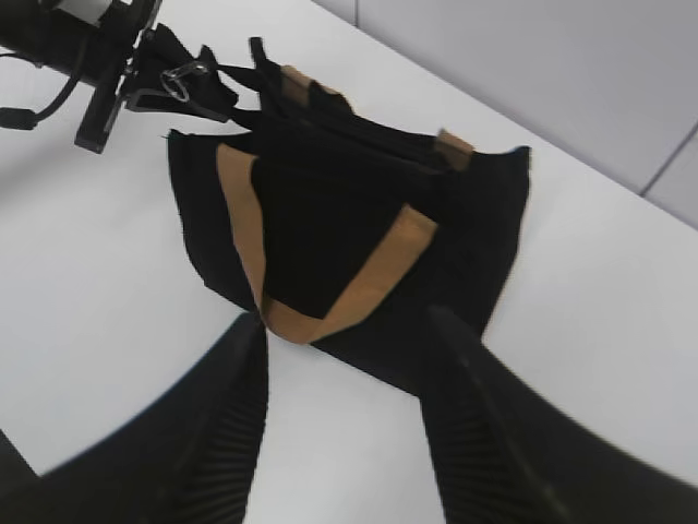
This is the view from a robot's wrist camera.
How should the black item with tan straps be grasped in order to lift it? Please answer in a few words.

Grip it by a tan strap.

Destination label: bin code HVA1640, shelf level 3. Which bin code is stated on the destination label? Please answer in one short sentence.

The stated bin code is HVA1640.

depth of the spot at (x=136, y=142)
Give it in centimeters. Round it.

The distance from the camera to the spot at (x=136, y=142) is 58 centimetres.

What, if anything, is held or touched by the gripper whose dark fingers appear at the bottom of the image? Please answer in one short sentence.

The gripper does not appear to be holding anything between its fingers.

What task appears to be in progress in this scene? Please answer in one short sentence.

A robot arm appears to be opening or handling a black fabric bag on a white table.

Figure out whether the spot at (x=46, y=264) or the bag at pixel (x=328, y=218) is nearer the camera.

Of the bag at pixel (x=328, y=218) and the spot at (x=46, y=264), the one in front from the camera's view is the bag at pixel (x=328, y=218).

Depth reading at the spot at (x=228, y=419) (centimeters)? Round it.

The z-distance from the camera to the spot at (x=228, y=419) is 8 centimetres.

